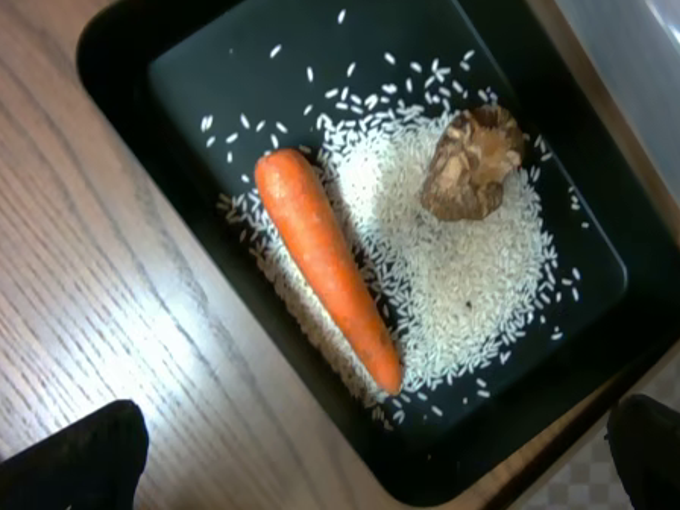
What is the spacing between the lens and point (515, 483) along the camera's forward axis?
27.6 cm

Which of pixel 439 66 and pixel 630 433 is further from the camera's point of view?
pixel 439 66

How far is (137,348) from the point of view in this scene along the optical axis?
26.2cm

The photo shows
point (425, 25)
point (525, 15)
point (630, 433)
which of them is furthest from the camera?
point (425, 25)

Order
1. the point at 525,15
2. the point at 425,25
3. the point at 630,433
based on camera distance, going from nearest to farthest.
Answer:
the point at 630,433 < the point at 525,15 < the point at 425,25

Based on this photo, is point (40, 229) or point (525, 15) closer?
point (525, 15)

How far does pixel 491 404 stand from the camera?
268mm

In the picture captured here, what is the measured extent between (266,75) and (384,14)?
6.9 centimetres

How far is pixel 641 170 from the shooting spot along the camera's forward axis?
265 millimetres

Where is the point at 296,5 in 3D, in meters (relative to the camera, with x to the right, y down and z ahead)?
(-0.022, -0.128, 0.252)

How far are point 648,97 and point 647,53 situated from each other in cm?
2.7

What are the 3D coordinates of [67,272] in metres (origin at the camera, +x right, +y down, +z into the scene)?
(-0.136, 0.009, 0.258)

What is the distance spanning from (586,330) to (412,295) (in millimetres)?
104

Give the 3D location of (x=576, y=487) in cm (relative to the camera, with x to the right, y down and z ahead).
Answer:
(13.7, 13.5, 27.5)

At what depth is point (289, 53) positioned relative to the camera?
0.830 feet

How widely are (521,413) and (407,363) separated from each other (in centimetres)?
6.5

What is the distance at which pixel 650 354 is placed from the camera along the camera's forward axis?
10.71 inches

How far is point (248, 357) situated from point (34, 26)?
0.637 feet

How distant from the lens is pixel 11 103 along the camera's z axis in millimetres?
252

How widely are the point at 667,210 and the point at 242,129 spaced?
241mm

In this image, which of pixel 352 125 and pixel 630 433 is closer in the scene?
pixel 630 433

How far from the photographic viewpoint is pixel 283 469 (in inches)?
10.62

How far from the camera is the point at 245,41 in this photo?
0.827 ft
